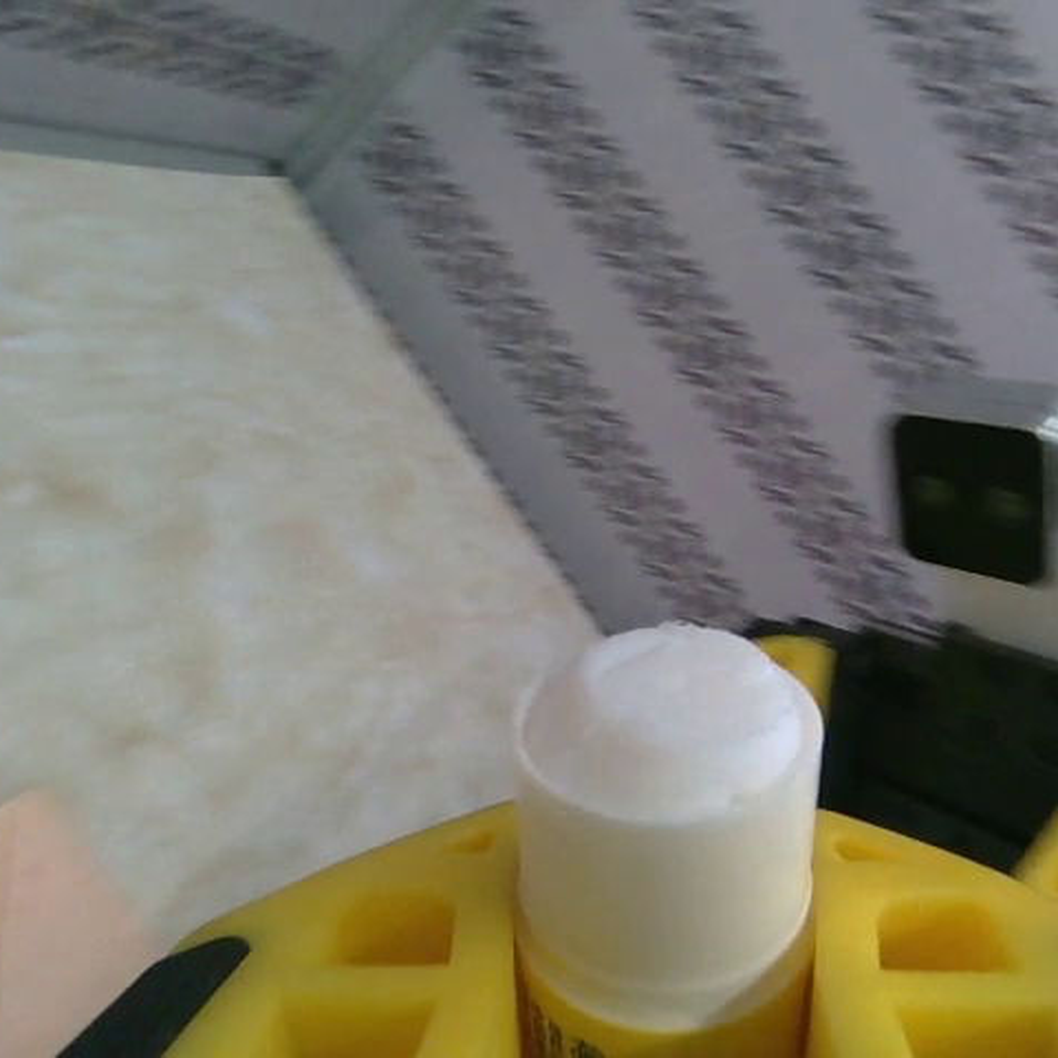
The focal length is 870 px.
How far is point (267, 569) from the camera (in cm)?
51.0
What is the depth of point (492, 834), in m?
0.08
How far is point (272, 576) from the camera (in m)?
0.51
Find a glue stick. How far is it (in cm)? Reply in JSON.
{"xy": [668, 748], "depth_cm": 5.8}
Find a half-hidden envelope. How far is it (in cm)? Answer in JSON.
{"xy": [58, 942], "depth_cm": 33.4}
